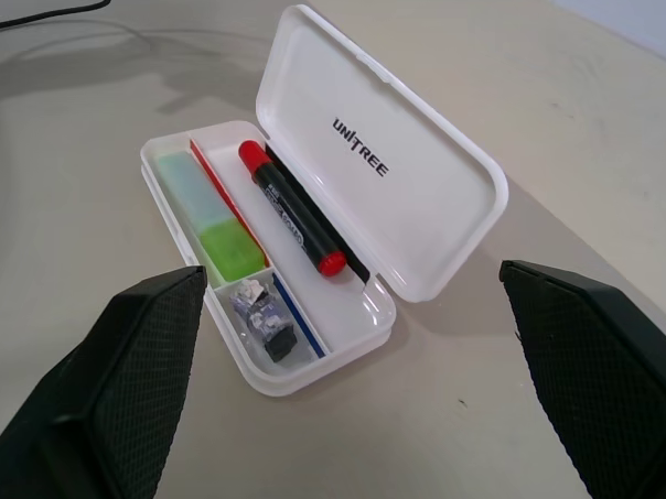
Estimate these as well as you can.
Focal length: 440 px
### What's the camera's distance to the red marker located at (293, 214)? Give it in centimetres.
about 27.7 cm

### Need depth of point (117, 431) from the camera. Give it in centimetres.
about 5.9 cm

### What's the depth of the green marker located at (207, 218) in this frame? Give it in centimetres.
about 27.2 cm

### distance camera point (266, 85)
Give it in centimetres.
about 31.5 cm

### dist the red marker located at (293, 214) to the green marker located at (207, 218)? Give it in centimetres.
about 5.4 cm

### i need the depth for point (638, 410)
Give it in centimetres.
about 6.2 cm

